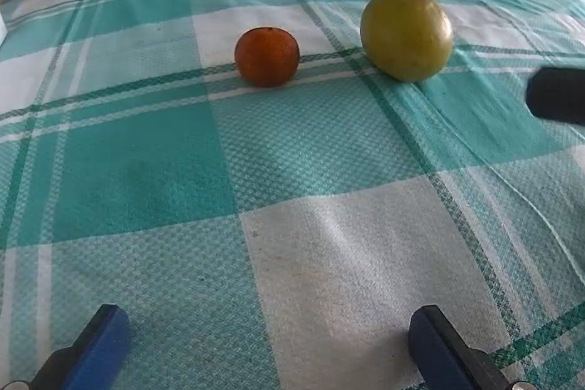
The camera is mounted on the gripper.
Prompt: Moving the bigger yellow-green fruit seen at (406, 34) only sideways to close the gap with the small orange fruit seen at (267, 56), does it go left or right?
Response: left

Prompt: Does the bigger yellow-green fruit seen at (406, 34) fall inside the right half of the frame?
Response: yes

